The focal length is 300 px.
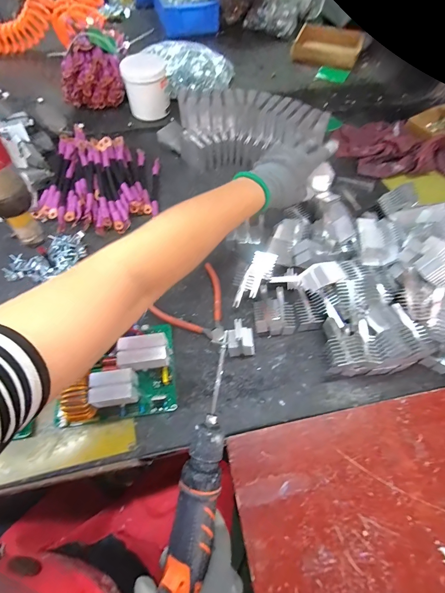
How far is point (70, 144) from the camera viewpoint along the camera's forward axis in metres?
0.600

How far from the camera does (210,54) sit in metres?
0.759

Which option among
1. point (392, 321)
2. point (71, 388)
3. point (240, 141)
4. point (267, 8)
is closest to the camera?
point (71, 388)

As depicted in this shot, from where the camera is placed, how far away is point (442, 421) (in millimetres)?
375

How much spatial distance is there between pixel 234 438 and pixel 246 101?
22.31 inches

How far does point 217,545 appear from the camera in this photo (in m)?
0.289

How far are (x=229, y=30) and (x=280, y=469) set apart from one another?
1258 millimetres

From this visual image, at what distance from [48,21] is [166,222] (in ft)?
3.230

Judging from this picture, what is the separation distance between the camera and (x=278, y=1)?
0.894 meters

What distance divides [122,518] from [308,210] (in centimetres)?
65.1

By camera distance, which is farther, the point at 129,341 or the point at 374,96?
the point at 374,96

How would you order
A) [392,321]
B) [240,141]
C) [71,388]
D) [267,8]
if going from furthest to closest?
[267,8] → [240,141] → [392,321] → [71,388]

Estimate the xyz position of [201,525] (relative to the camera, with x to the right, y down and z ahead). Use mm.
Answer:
(-20, 212, 279)

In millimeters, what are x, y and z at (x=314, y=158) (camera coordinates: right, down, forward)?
(137, -204, 447)

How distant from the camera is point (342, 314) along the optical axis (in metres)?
0.440

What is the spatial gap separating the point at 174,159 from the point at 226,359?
0.456 meters

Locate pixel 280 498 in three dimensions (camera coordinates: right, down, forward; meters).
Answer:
(0.064, 0.222, 0.332)

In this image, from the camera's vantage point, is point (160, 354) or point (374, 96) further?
point (374, 96)

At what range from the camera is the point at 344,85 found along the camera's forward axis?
2.646ft

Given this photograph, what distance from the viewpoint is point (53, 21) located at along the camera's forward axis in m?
0.840

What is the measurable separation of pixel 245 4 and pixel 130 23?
396mm

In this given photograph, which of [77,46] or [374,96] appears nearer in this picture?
[77,46]

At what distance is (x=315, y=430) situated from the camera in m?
0.370
